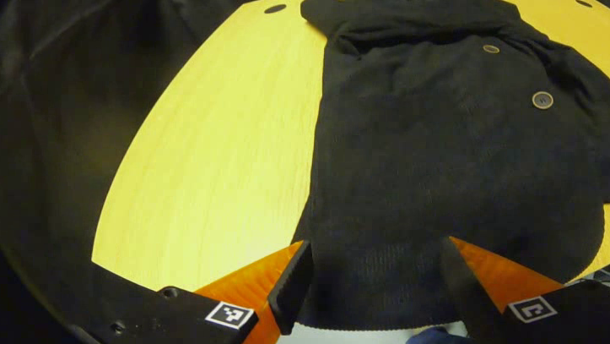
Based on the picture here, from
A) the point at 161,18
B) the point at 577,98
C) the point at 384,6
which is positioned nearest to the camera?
the point at 577,98

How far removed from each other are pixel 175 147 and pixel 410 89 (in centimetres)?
25.5

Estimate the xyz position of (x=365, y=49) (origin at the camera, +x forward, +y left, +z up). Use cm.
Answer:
(26.7, -6.4, 15.7)

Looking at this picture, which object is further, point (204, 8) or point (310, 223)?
point (204, 8)

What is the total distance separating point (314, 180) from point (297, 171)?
0.075ft

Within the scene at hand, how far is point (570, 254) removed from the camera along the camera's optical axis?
9.8 cm

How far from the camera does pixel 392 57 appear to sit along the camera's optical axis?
0.805 feet

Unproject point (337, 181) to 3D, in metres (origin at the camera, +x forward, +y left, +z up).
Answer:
(0.188, -0.023, -0.008)

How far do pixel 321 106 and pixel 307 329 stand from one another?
0.203 metres

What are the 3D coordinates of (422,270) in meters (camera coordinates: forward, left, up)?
(0.138, -0.064, -0.068)

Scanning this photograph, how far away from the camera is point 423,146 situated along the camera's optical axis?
0.180m

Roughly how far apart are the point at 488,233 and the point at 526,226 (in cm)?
2.7

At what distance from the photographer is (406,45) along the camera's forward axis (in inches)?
9.81

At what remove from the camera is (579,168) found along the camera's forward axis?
118 mm

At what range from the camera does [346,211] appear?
6.87 inches

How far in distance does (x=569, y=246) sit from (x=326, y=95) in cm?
24.7

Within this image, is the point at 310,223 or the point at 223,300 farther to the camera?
the point at 310,223

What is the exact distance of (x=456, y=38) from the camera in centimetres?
22.7

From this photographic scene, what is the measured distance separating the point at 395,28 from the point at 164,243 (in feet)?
1.133

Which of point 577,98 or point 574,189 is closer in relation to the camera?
point 574,189

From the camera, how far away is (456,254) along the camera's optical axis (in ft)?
0.370

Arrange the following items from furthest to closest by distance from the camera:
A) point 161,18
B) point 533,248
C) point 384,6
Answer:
point 161,18
point 384,6
point 533,248

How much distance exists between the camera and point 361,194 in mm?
177
